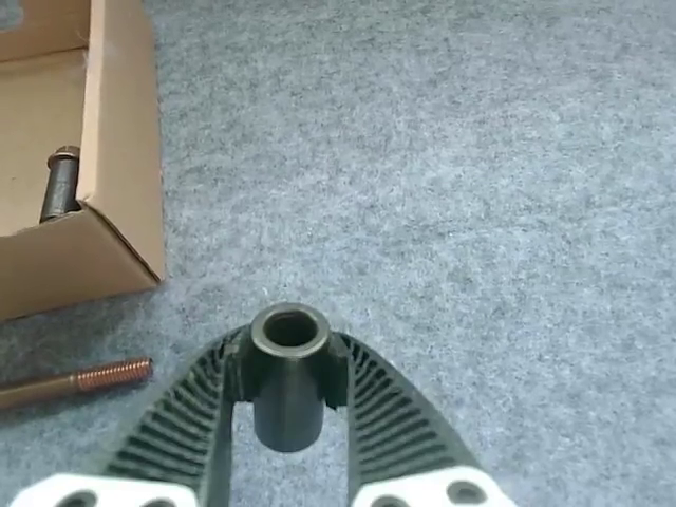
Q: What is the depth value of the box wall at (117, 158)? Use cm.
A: 18.4
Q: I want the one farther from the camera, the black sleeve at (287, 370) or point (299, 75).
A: point (299, 75)
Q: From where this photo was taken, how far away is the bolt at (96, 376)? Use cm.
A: 18.7
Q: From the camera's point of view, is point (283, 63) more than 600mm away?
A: no
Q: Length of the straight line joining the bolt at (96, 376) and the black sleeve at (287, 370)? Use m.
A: 0.115
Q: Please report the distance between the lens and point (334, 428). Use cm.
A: 17.6
